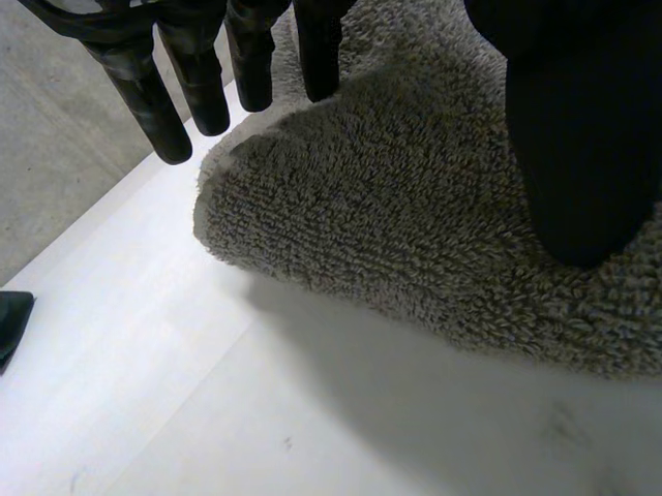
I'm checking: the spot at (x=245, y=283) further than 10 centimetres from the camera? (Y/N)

Y

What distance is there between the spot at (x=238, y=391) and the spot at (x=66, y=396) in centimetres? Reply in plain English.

Best guess: 13.2 centimetres.

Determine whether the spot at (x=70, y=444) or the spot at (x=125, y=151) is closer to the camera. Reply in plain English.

The spot at (x=70, y=444), by the look of it.

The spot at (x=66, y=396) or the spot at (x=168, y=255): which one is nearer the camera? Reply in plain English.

Should be the spot at (x=66, y=396).

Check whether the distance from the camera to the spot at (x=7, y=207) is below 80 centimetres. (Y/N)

Y

